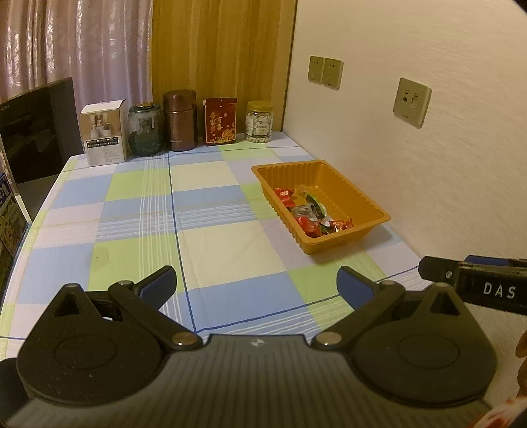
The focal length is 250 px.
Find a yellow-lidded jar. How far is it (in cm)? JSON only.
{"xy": [259, 113], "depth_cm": 79.9}
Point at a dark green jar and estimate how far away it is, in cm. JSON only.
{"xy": [145, 118], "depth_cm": 66.2}
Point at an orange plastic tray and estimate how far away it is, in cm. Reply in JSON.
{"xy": [343, 200], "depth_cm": 56.4}
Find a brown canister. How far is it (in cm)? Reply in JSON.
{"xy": [180, 110], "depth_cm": 69.8}
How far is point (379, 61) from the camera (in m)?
0.45
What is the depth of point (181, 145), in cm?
76.0
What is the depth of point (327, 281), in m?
0.40
